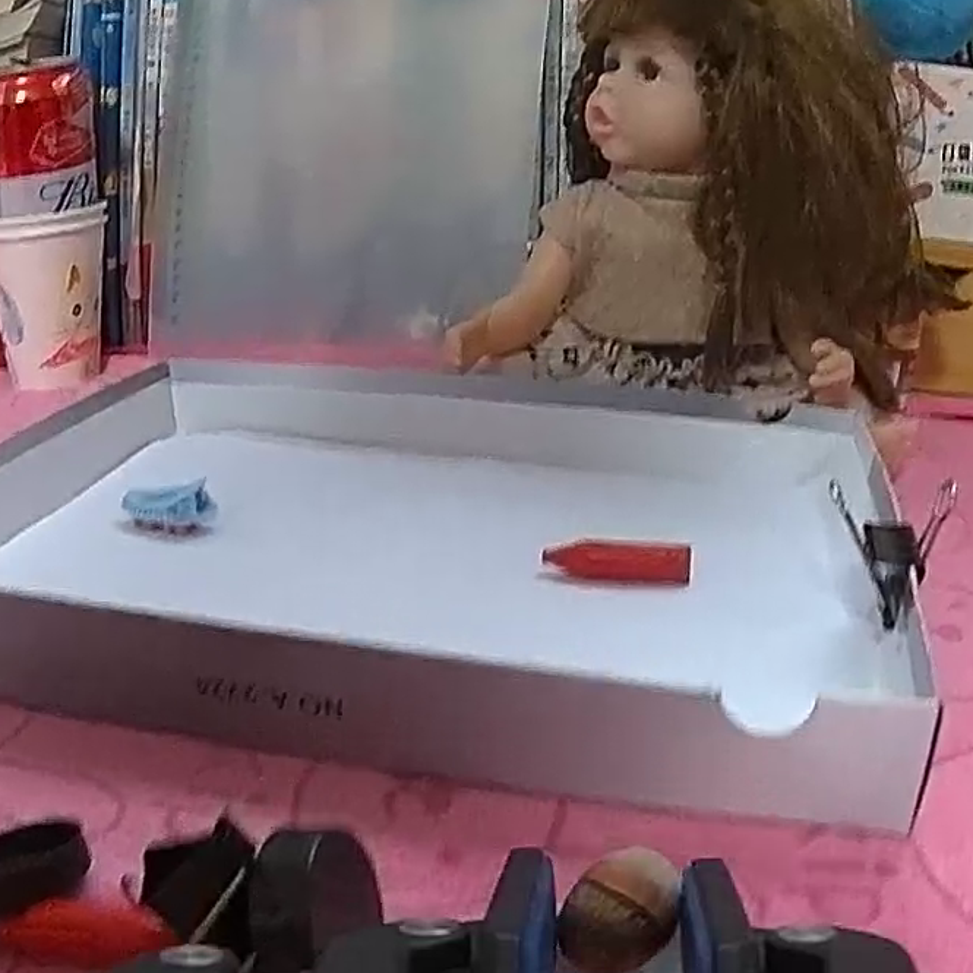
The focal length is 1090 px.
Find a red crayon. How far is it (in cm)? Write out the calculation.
Location: (599, 561)
Edge pixels: (543, 558), (691, 565)
Apparent span = √((691 - 543)² + (565 - 558)²) = 148 px
Actual span ≈ 4.6 cm
Distance = focal length × actual span / apparent span = 1090 × 4.6 / 148 = 33.9 cm
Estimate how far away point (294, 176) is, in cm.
56.7
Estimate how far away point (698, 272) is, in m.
0.47
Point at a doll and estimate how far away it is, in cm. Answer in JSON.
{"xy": [729, 236], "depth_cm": 45.8}
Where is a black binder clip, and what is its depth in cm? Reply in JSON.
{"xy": [891, 547], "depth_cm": 30.0}
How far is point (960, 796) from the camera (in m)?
0.26
